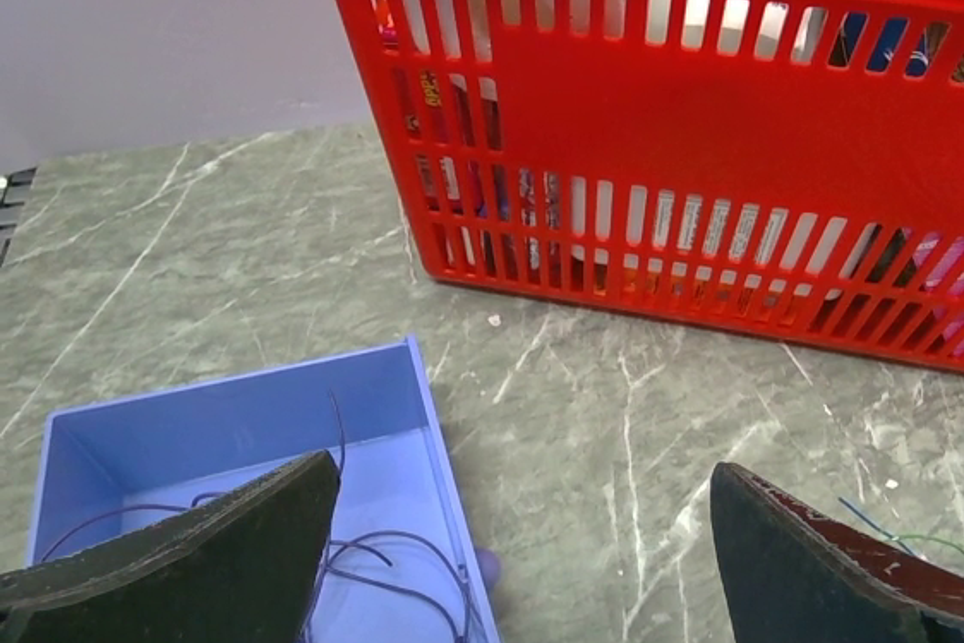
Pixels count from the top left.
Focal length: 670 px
- Give the distance from the end effector fingertips to the red basket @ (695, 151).
- 241 mm
- Please estimate the fingertips' distance from the blue tray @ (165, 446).
- 261 mm
